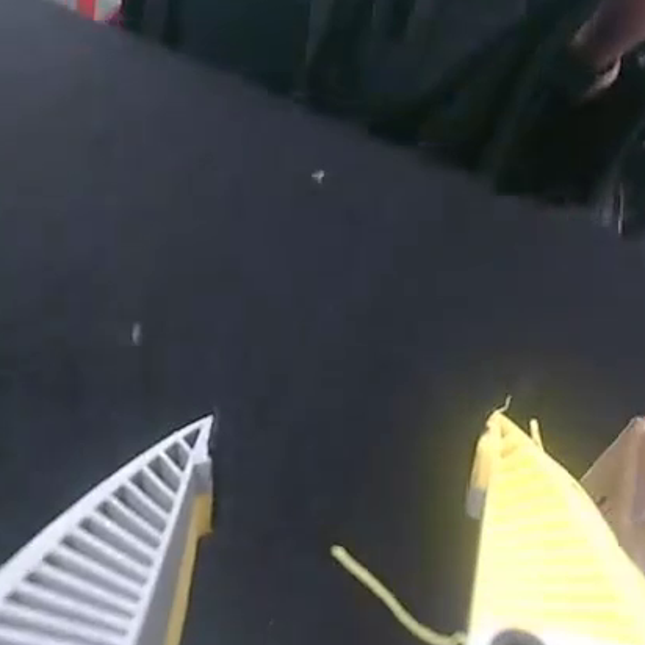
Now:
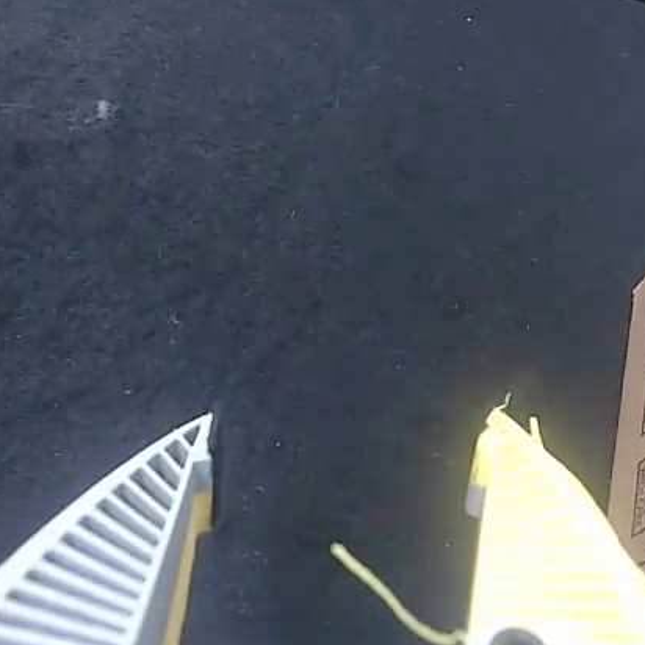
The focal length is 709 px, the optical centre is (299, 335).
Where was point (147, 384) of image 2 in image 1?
hidden
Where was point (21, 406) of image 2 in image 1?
hidden
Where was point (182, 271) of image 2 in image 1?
hidden
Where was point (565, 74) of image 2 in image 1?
[532, 292]
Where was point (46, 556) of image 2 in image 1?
on the gripper
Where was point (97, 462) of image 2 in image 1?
out of view
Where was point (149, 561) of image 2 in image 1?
on the gripper
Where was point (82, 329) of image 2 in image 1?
hidden
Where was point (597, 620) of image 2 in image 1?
on the gripper
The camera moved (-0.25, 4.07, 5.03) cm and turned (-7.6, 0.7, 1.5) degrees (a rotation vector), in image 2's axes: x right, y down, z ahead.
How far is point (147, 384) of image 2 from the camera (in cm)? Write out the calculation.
Match in image 1: hidden, so can't triangulate
Depth by eye ≈ 19.4 cm
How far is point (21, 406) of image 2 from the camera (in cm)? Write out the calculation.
Match in image 1: hidden, so can't triangulate
Depth by eye ≈ 18.3 cm
